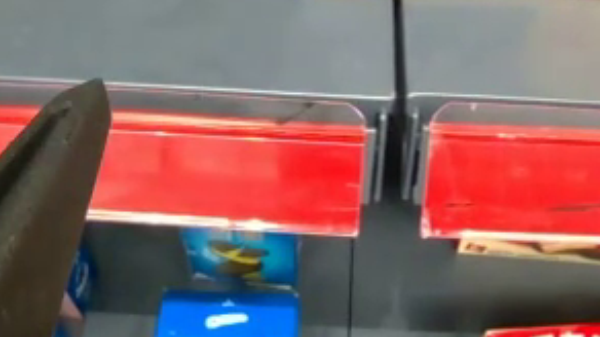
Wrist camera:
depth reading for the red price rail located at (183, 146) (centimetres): 21.5
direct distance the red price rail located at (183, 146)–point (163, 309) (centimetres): 27.9
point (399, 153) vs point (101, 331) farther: point (101, 331)
